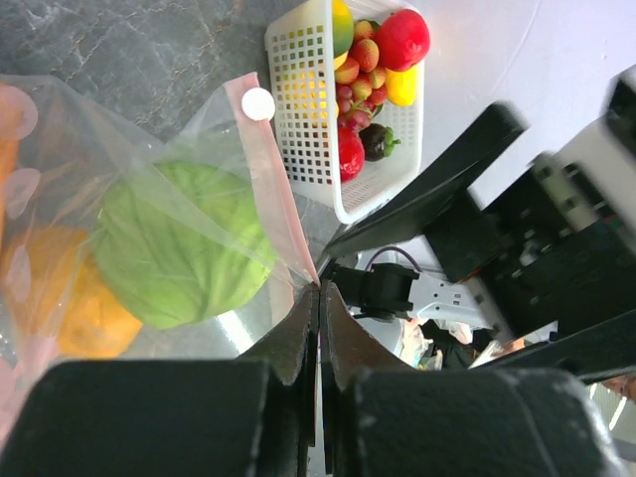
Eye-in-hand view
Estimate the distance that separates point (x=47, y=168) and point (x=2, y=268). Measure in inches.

2.7

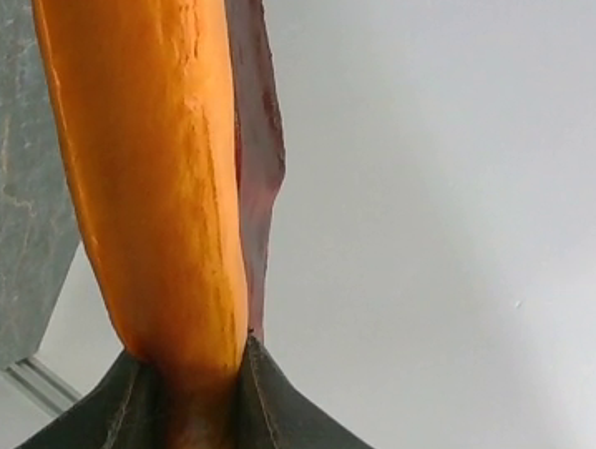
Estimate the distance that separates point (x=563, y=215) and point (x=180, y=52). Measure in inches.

19.8

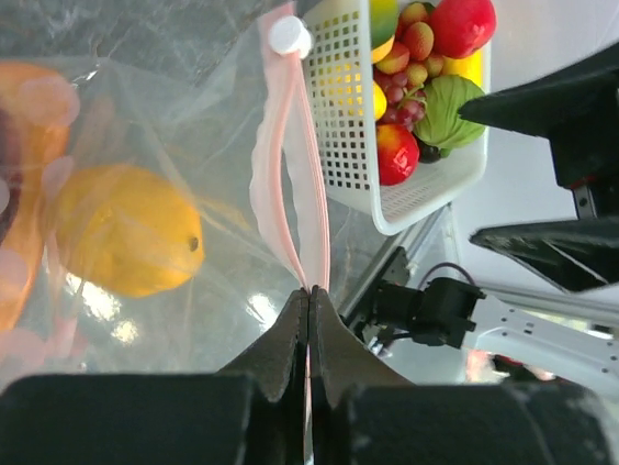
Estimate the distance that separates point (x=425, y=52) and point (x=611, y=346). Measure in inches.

15.8

